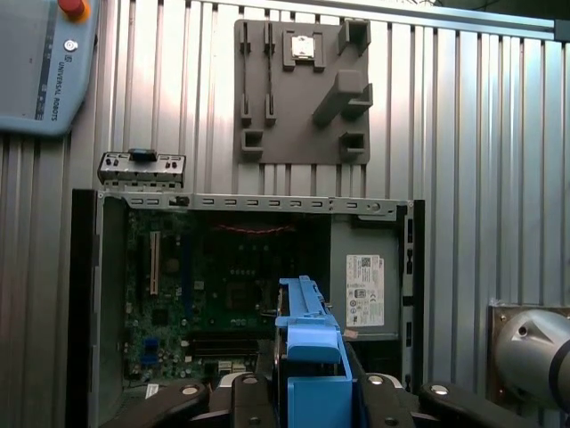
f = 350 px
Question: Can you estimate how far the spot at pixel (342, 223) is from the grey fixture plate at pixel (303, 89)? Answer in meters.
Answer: Approximately 0.26 meters

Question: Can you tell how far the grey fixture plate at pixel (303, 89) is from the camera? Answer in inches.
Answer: Approximately 21 inches

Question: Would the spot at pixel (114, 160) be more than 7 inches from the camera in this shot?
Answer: Yes

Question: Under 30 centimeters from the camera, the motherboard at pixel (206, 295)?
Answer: No

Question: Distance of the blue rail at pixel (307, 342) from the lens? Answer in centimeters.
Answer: Approximately 12 centimeters

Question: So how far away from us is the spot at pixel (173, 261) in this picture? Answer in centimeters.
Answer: Approximately 49 centimeters

